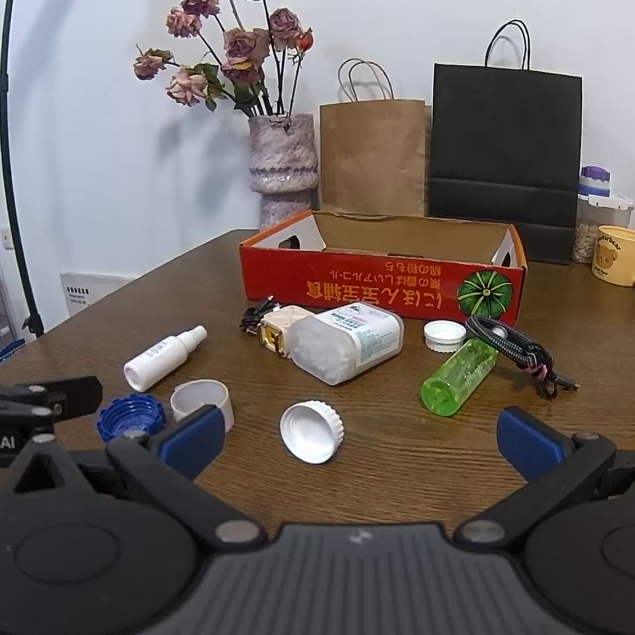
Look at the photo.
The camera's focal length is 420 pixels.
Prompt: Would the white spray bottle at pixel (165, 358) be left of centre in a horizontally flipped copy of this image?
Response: No.

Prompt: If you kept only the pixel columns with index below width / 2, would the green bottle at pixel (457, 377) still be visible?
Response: No.

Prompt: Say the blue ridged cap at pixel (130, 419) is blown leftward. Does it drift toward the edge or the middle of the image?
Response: The edge.

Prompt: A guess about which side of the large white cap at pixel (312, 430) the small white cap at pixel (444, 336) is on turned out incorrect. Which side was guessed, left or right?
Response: Left.

